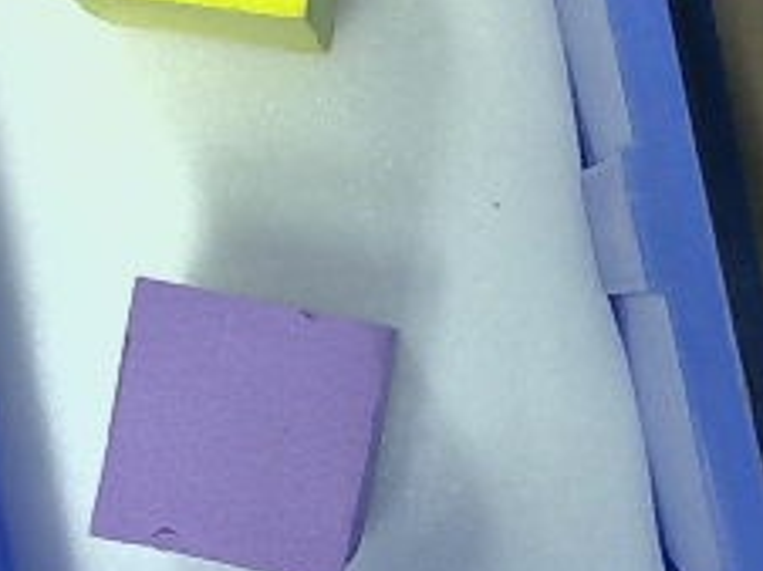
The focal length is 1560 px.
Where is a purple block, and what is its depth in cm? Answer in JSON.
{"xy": [244, 424], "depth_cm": 35.5}
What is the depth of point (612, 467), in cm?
41.0
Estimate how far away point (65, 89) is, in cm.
41.8
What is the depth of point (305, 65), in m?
0.415
